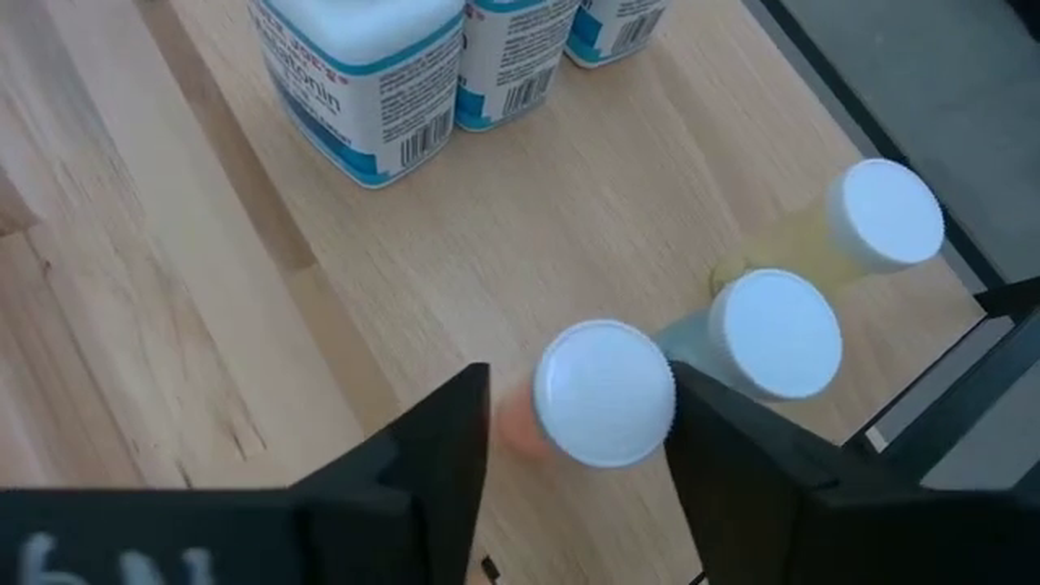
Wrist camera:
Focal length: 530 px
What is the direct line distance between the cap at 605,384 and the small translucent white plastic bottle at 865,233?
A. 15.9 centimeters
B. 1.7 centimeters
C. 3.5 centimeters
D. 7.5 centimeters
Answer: D
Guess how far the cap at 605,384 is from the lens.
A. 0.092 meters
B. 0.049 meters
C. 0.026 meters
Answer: A
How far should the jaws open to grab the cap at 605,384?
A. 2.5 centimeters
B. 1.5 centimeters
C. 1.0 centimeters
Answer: A
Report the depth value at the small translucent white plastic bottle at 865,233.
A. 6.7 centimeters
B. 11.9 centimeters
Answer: B
